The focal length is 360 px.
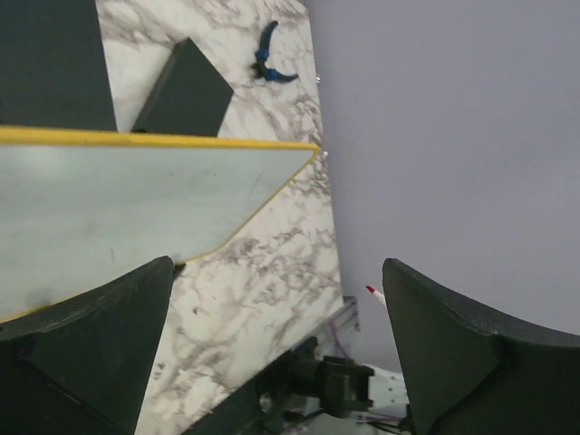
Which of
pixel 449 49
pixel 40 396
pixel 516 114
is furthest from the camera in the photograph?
pixel 449 49

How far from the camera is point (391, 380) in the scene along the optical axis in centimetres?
56.1

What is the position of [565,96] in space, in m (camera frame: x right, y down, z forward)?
(0.479, -0.221, 0.619)

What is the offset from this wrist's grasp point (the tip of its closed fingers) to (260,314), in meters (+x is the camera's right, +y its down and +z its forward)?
(-0.047, 0.134, 0.440)

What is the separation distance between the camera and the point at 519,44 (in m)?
0.65

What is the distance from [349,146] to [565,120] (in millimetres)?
414

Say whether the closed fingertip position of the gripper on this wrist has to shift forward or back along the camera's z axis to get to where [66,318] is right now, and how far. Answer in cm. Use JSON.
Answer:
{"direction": "back", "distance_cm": 6.5}

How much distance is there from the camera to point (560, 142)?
0.63m

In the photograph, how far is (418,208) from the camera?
0.78 meters

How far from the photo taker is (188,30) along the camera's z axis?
0.50 m

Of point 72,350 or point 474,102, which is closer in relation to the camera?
point 72,350

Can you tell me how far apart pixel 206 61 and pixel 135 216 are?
30.6 cm

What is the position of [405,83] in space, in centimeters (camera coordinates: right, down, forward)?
(24.2, -29.8, 76.1)

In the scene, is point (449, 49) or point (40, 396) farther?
point (449, 49)

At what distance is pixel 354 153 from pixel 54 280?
0.69 metres

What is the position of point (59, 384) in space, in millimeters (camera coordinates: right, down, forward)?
(-51, 36, 77)

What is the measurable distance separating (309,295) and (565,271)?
0.48m

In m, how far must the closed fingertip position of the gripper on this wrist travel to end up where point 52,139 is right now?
0.12

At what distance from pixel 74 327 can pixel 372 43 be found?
85.2 cm

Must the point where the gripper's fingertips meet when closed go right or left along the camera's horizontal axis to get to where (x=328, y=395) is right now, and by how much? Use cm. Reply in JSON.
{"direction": "right", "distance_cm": 6.3}

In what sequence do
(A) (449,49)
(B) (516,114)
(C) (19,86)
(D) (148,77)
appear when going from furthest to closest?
(A) (449,49) > (B) (516,114) > (D) (148,77) > (C) (19,86)

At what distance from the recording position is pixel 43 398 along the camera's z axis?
0.07 metres

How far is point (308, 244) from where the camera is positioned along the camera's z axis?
740mm

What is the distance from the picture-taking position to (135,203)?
0.26 metres

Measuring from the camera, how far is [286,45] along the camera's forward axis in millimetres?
724

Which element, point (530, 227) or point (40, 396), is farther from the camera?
point (530, 227)

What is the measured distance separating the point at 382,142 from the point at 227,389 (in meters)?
0.59
